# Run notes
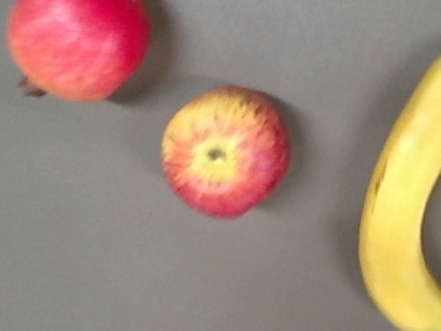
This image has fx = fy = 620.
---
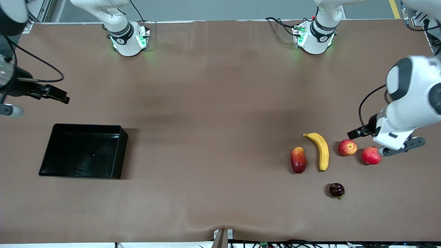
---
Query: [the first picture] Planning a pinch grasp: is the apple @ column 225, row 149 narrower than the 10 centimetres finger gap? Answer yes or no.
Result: yes
